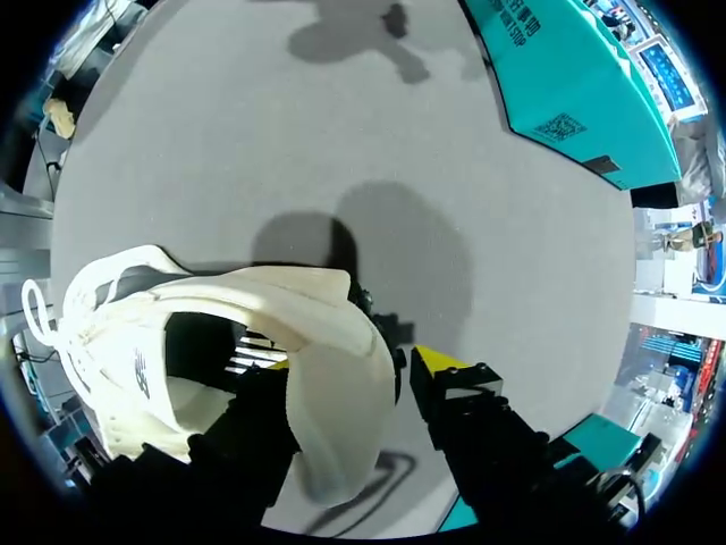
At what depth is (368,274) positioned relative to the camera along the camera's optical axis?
6.36 inches

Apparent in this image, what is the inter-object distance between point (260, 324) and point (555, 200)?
0.874ft

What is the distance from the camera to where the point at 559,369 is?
0.629 feet

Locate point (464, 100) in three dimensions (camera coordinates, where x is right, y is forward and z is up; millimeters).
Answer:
(88, 171, 147)

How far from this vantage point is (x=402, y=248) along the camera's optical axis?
16.4cm

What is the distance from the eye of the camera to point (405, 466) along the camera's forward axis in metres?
0.168

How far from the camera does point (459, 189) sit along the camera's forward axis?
17.0cm

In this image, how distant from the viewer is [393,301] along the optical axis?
16.4 cm

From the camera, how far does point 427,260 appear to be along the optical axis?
16.7cm

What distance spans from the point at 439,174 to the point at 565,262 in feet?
0.546

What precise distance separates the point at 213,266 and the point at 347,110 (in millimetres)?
152

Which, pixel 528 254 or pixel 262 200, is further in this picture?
pixel 528 254

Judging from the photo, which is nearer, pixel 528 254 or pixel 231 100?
pixel 231 100

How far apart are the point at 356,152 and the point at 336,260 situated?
7.8 centimetres

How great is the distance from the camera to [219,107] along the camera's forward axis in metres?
0.143

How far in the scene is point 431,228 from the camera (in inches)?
6.58

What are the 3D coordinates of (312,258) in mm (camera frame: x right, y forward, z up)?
(-37, 157, 2)

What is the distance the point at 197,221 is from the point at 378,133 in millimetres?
150

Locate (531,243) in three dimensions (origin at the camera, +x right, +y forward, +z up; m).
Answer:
(0.147, 0.180, 0.016)

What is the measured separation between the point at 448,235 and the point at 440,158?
60mm
